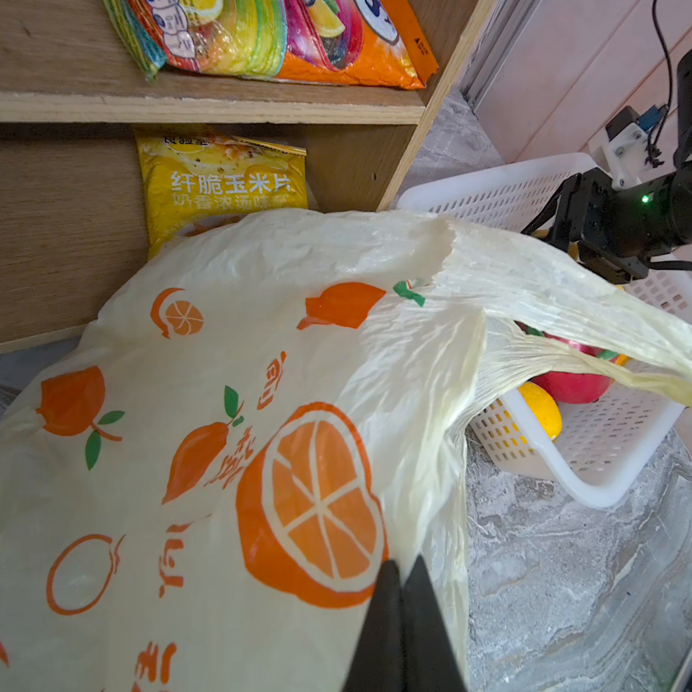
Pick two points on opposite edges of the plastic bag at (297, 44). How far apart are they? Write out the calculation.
Real size ≈ 15.0 cm
Opposite edges: (124, 44), (427, 44)
Size in pixels = 427 − 124 = 303 px
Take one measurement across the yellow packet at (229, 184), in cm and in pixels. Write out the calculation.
Real size ≈ 12.2 cm
Opposite edges: (144, 194), (304, 177)
Size in pixels = √((304 − 144)² + (194 − 177)²) = 161 px
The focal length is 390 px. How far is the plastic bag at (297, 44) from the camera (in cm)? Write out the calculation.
Distance from the camera = focal length × real size ÷ size in pixels = 390 × 15.0 ÷ 303 = 19.3 cm
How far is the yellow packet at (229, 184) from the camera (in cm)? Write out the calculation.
Distance from the camera = focal length × real size ÷ size in pixels = 390 × 12.2 ÷ 161 = 29.6 cm
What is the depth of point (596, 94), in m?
0.541
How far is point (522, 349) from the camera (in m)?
0.165
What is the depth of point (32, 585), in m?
0.174
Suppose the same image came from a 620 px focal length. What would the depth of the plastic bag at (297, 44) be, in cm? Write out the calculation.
Distance from the camera = focal length × real size ÷ size in pixels = 620 × 15.0 ÷ 303 = 30.7 cm
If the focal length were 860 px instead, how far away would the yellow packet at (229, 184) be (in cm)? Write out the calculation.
Distance from the camera = focal length × real size ÷ size in pixels = 860 × 12.2 ÷ 161 = 65.2 cm
